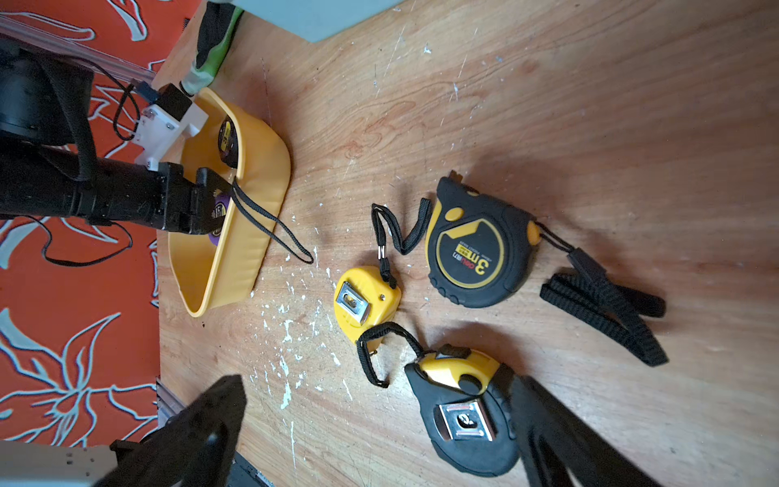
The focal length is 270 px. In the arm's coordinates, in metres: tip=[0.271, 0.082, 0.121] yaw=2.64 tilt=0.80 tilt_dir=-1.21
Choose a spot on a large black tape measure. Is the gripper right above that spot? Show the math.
Large black tape measure: pixel (483, 240)
Where the gripper would land: (485, 322)
Gap right in the image ≈ 0.010 m
Gap up in the image ≈ 0.050 m
Image right, in the arm's axes = (cos(yaw), sin(yaw)) = (cos(2.64), sin(2.64)) = (-0.877, 0.481)
Image up, in the arm's axes = (-sin(yaw), cos(yaw)) = (-0.481, -0.877)
Move = gap right × image right + gap up × image up = 0.010 × (-0.877, 0.481) + 0.050 × (-0.481, -0.877) = (-0.033, -0.039) m
New position = tip + move = (0.271, 0.082) + (-0.033, -0.039) = (0.238, 0.043) m
Distance to move = √((-0.033)² + (-0.039)²) = 0.051 m
Lined up (within 0.02 m)? 0.051 ≥ 0.02, so no
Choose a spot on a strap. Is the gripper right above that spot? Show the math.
Strap: pixel (404, 244)
Where the gripper would land: (485, 322)
Gap right in the image ≈ -0.062 m
Gap up in the image ≈ 0.048 m
Image right, in the arm's axes = (cos(yaw), sin(yaw)) = (cos(2.64), sin(2.64)) = (-0.877, 0.481)
Image up, in the arm's axes = (-sin(yaw), cos(yaw)) = (-0.481, -0.877)
Move = gap right × image right + gap up × image up = -0.062 × (-0.877, 0.481) + 0.048 × (-0.481, -0.877) = (0.031, -0.072) m
New position = tip + move = (0.271, 0.082) + (0.031, -0.072) = (0.302, 0.010) m
Distance to move = √(0.031² + (-0.072)²) = 0.078 m
Lined up (within 0.02 m)? 0.078 ≥ 0.02, so no
